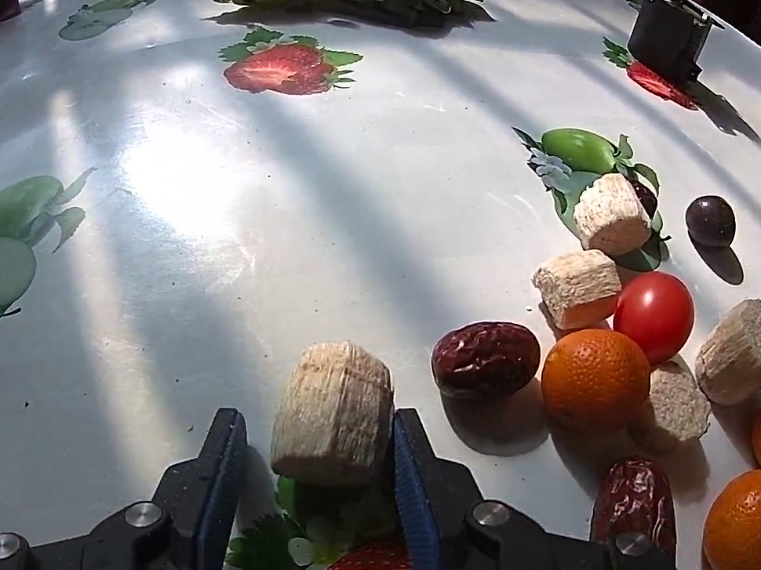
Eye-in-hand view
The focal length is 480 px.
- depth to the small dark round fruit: 6.1 inches
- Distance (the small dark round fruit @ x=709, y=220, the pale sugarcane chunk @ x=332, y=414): 7.2 inches
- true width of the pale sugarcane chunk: 1.1 inches
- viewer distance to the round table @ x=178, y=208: 6.9 inches
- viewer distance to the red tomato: 4.7 inches
